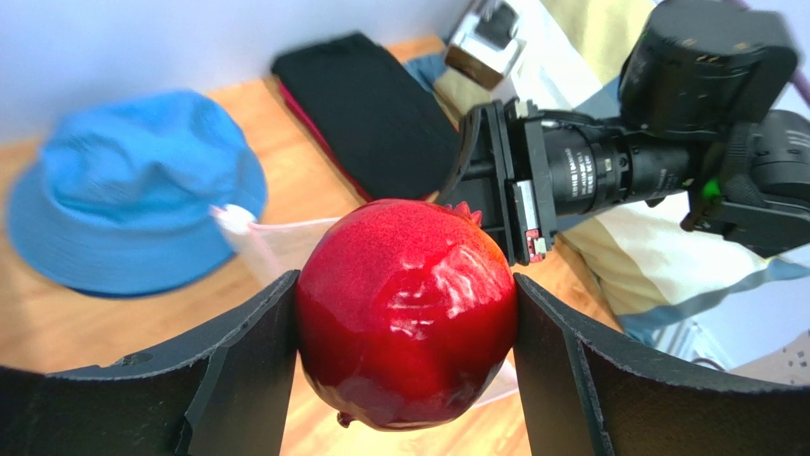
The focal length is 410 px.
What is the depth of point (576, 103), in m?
0.632
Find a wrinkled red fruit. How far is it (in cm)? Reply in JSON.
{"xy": [406, 295], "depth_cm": 10.9}
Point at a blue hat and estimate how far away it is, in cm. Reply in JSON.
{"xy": [147, 159], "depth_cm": 36.1}
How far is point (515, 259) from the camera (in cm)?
25.6
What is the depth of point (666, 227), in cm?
63.3
